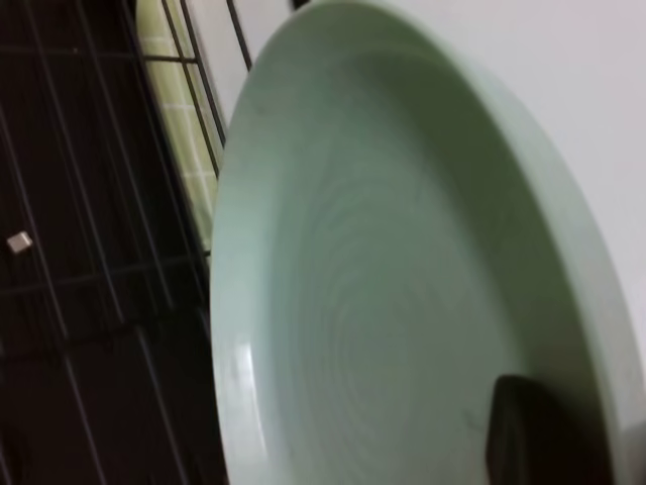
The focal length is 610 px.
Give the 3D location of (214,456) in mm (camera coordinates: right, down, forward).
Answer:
(-61, 122, 386)

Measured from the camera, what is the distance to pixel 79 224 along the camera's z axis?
36.0 centimetres

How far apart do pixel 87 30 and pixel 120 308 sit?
0.18 m

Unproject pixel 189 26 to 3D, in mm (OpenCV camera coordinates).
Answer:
(-88, -167, 443)

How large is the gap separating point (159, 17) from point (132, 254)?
0.567 ft

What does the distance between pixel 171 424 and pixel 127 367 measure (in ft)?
0.15

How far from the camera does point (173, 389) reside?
377mm

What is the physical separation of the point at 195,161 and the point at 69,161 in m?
0.09

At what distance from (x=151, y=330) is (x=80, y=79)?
162 millimetres

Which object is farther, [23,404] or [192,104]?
[192,104]

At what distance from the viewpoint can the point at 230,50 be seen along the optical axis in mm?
451

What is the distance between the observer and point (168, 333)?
1.256ft

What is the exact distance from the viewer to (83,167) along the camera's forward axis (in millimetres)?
371

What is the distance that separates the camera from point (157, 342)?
0.38m

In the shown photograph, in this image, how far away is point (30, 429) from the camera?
0.32 m

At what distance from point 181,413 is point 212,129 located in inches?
7.85

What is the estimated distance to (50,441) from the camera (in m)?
0.32

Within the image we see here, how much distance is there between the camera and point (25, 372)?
32.1 centimetres

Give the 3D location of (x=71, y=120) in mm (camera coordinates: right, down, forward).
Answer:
(-145, -84, 373)
